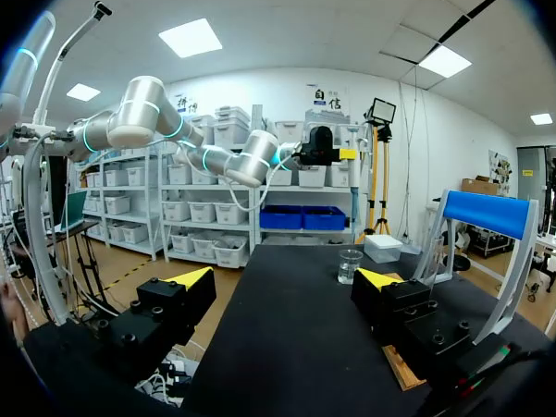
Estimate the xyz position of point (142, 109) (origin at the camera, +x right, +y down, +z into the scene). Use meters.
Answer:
(-0.332, -0.233, 0.341)

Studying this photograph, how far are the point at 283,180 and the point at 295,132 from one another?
49.5 cm

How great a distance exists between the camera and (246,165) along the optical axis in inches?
21.74

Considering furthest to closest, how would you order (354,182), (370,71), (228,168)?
(370,71) > (228,168) > (354,182)

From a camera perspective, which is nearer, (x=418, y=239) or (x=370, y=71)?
(x=370, y=71)

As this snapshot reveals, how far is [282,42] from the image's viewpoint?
1.66 meters

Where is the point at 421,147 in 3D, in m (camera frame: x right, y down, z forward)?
(2.105, -0.884, 2.200)

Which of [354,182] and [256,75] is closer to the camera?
[354,182]

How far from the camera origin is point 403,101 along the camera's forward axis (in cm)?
212.1

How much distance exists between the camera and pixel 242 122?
79.24 inches

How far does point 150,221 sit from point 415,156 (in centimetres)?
372.3

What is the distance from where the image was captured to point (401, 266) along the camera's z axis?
0.54 meters

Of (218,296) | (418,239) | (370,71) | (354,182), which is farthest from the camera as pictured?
(418,239)

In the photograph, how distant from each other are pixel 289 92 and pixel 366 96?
42.81 inches

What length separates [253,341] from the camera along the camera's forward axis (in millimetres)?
287

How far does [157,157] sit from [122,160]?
882 millimetres

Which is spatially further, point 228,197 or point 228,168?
point 228,197

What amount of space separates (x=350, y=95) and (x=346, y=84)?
0.18 meters

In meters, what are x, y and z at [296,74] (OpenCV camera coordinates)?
(0.238, -1.833, 2.211)

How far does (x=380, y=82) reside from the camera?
2.11 m

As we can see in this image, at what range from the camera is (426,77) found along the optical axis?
170.5 cm

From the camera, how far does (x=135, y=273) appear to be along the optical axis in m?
1.73

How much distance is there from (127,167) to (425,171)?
4710mm
